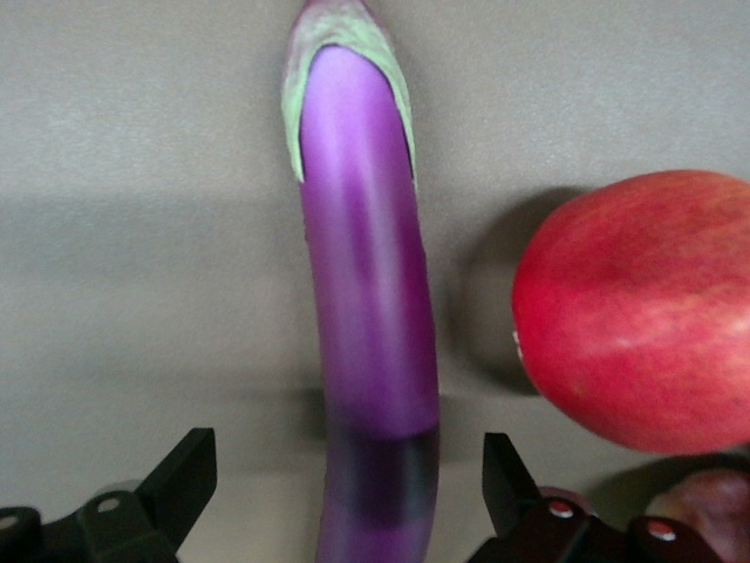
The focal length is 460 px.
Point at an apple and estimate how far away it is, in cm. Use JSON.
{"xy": [639, 310], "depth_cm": 10.1}
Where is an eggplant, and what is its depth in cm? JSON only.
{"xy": [365, 294], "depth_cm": 12.9}
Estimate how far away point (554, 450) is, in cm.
17.9
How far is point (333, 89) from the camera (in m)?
0.117
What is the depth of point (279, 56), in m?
0.148
